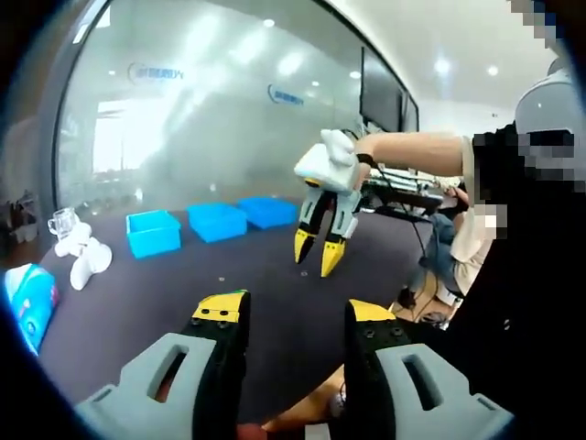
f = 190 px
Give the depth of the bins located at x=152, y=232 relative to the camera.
28.9 cm

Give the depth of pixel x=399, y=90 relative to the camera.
101.3 cm

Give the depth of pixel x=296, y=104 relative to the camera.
92.6 cm

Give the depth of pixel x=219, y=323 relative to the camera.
7.2 cm

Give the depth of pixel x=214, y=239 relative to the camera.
39.9 cm

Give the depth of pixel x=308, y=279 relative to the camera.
28.9 cm

